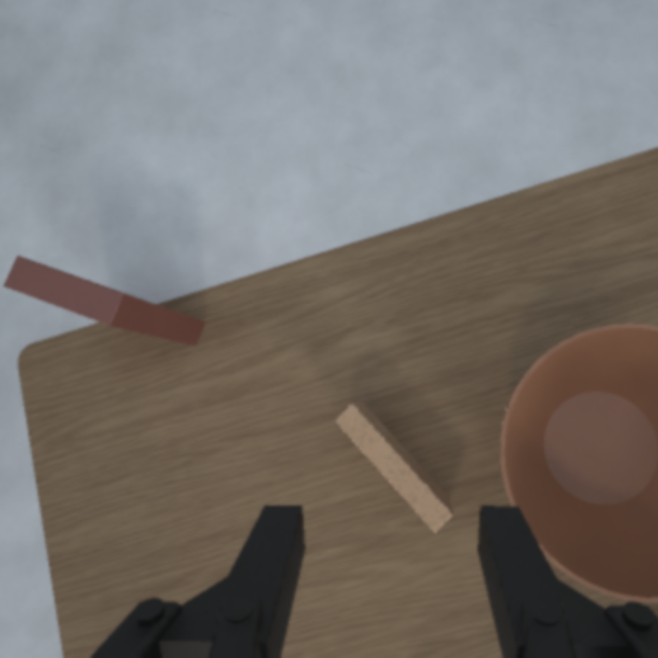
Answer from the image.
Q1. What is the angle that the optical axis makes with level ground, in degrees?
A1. 76

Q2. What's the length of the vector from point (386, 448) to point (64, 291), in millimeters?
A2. 227

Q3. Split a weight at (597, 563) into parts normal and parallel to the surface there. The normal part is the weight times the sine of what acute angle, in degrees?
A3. 25

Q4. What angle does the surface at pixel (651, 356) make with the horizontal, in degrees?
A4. 61

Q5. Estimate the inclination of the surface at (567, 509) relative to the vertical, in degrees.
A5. 43

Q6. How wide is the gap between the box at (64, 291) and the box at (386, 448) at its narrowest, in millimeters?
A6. 141

